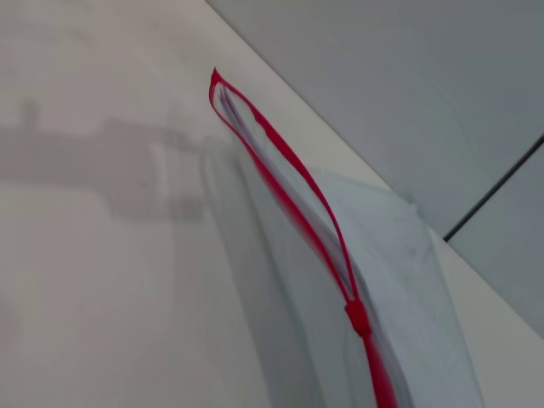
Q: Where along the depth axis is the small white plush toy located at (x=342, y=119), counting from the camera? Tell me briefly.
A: I don't see a small white plush toy.
Q: Camera-to-spot at (x=482, y=314) range? Use a full sentence.
A: The z-distance from the camera to the spot at (x=482, y=314) is 394 millimeters.
Q: If you measured from the camera, would the zipper located at (x=280, y=183) or the spot at (x=359, y=346) be closer? Use a full sentence.
A: Between the zipper located at (x=280, y=183) and the spot at (x=359, y=346), the one that comes first in depth is the spot at (x=359, y=346).
